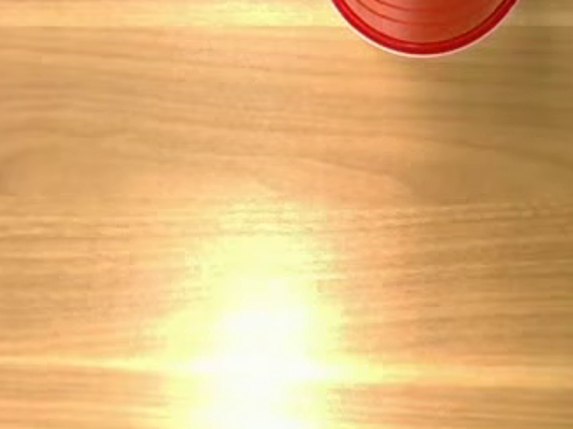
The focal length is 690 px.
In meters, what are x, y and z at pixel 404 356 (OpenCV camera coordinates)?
(0.055, 0.067, 0.315)

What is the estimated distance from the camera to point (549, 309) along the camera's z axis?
0.301 metres

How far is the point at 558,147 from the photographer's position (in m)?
0.297

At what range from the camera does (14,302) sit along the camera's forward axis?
34.7 centimetres

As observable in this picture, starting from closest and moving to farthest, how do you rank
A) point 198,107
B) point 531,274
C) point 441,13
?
1. point 441,13
2. point 531,274
3. point 198,107

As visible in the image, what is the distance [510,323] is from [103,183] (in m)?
0.200

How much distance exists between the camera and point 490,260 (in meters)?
0.305

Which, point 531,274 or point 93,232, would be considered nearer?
point 531,274

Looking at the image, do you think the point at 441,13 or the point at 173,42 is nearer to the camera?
the point at 441,13

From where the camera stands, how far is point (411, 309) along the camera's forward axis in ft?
1.026

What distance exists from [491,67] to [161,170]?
0.516ft

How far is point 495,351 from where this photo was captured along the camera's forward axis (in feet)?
1.006

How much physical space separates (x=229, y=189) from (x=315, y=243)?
0.047 metres

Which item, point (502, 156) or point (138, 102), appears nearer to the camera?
point (502, 156)

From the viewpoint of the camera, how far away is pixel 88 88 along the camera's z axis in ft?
1.096

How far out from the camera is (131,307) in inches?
13.25

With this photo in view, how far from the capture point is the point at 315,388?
323 millimetres

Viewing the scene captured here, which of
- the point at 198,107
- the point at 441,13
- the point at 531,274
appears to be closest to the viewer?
the point at 441,13

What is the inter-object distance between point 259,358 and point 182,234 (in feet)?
0.225

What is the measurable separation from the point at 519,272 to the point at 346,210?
0.279ft

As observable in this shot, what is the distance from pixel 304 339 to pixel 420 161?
9.9 centimetres

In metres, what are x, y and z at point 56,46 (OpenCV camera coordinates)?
(-0.102, -0.075, 0.335)

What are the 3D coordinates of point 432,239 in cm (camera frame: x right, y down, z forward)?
(6.7, 1.2, 31.0)
